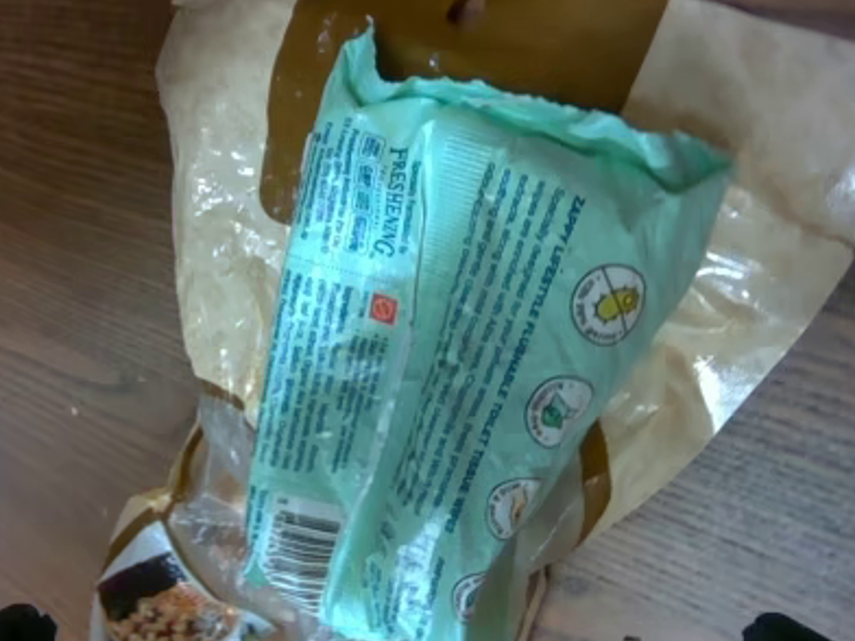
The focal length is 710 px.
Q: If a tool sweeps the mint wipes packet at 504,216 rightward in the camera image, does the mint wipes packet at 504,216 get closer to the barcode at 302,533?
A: no
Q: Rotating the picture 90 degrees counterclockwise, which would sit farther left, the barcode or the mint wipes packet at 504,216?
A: the mint wipes packet
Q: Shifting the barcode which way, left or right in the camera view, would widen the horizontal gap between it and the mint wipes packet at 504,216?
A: left
